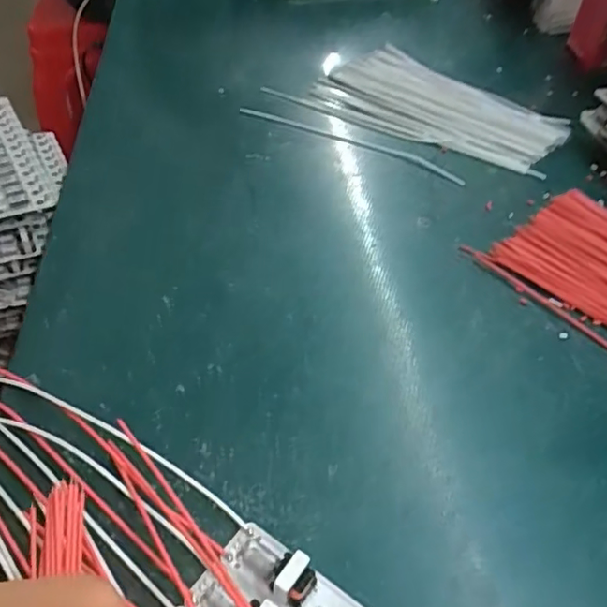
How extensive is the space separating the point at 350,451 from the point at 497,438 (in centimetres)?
5.2

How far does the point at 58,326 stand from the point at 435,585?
167mm

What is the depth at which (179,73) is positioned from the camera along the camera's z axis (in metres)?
0.381

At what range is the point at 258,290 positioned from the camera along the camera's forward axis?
0.250m

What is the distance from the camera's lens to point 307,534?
0.587 ft

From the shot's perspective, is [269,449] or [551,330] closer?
[269,449]

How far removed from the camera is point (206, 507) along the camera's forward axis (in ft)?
0.603

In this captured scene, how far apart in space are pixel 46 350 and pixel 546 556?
18.8 cm

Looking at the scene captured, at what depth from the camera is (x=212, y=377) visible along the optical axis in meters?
0.218

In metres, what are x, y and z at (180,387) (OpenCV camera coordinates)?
(-0.045, 0.031, 0.215)

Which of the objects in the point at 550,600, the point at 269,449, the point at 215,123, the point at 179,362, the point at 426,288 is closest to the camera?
the point at 550,600

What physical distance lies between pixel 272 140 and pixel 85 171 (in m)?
0.100

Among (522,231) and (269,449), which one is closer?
(269,449)

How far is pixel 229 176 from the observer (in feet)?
1.004

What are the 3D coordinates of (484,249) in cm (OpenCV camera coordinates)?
(8.2, -2.4, 26.4)

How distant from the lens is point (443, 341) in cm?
23.3

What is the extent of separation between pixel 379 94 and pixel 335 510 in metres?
0.255

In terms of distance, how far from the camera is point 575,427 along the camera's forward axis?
0.207 m

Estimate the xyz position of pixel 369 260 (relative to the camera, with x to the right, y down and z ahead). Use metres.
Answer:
(0.030, -0.019, 0.262)

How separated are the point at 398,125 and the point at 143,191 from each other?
145 mm

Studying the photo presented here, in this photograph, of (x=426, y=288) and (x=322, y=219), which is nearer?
(x=426, y=288)

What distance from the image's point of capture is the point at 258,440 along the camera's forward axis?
0.201 metres

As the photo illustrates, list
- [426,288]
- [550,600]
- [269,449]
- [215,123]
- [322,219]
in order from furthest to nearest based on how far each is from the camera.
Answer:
[215,123] > [322,219] > [426,288] > [269,449] > [550,600]
